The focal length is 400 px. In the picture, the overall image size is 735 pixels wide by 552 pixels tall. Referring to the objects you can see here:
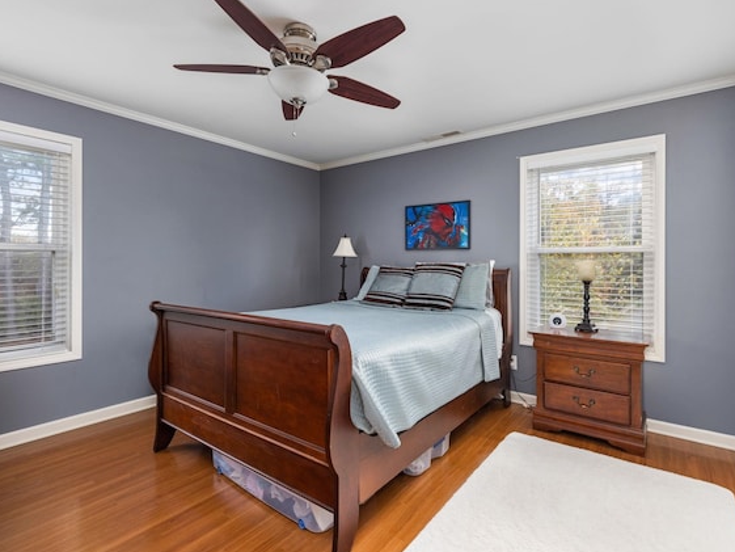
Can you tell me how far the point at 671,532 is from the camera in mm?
1752

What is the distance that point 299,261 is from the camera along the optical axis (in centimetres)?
464

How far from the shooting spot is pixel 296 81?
74.0 inches

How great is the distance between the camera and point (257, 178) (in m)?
4.16

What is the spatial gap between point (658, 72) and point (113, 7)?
10.1 ft

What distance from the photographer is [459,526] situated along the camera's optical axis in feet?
5.91

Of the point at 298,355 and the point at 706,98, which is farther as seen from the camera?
the point at 706,98

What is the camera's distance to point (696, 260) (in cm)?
267

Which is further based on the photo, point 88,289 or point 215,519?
point 88,289

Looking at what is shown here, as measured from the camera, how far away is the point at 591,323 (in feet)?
10.0

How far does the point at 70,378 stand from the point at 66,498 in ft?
3.71

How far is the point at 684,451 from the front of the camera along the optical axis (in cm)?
253

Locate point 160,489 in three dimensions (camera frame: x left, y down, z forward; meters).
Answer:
(1.09, 1.13, 2.12)

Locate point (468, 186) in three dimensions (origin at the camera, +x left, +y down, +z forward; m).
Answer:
(-0.93, -0.82, 3.70)

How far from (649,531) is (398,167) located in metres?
3.44

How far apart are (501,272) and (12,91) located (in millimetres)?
3736

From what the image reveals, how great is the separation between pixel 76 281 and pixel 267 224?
1.80m

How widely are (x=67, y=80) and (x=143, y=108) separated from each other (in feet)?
1.71

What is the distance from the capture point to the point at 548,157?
325cm

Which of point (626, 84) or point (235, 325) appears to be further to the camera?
point (626, 84)

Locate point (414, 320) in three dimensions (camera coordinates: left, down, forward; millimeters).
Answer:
(-316, 300, 2697)

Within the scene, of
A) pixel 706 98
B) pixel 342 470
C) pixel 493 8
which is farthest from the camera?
pixel 706 98

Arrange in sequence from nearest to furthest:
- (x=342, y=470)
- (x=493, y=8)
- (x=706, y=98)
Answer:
1. (x=342, y=470)
2. (x=493, y=8)
3. (x=706, y=98)
